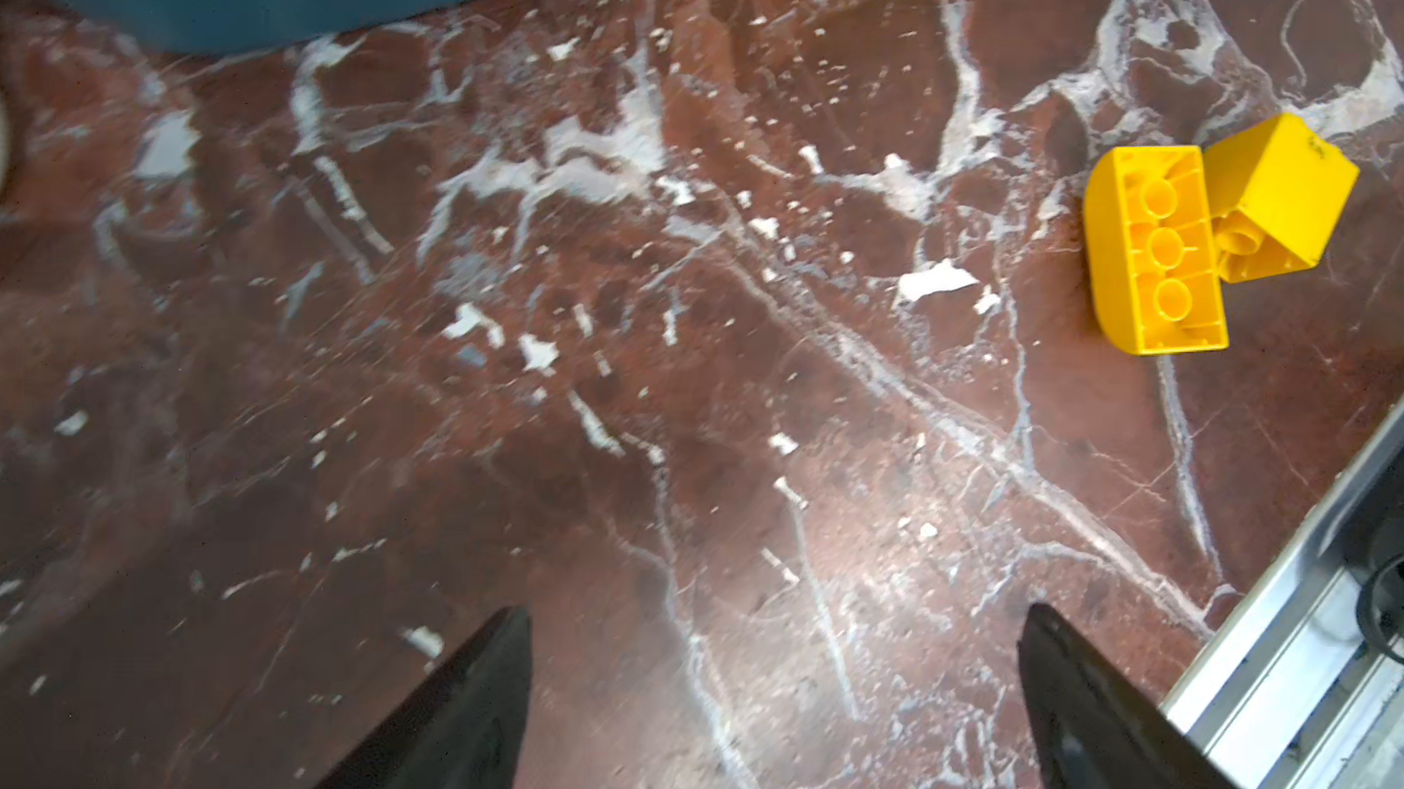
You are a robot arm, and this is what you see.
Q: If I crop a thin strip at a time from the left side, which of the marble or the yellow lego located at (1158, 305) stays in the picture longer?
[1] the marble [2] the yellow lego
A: [2]
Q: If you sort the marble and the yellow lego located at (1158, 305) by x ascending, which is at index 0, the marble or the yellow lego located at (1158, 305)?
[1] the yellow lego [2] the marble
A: [2]
